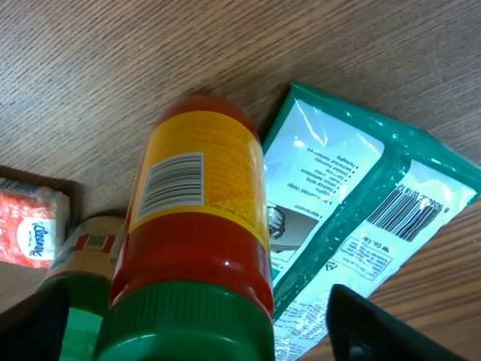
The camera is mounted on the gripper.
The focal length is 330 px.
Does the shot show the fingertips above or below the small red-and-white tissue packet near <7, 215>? In the shot, the fingertips are below the small red-and-white tissue packet near <7, 215>.
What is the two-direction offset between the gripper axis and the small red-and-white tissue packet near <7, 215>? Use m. The alignment correction needed for the small red-and-white tissue packet near <7, 215> in gripper coordinates is 0.123 m left and 0.036 m down.
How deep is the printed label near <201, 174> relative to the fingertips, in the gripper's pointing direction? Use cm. That'd be 2.3 cm.
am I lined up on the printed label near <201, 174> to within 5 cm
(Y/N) Y
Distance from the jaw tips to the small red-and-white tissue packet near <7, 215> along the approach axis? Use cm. The small red-and-white tissue packet near <7, 215> is 10.8 cm ahead.
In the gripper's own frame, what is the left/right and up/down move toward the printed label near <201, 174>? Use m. The alignment correction needed for the printed label near <201, 174> in the gripper frame is 0.002 m right and 0.030 m up.
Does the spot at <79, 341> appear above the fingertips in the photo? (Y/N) N.
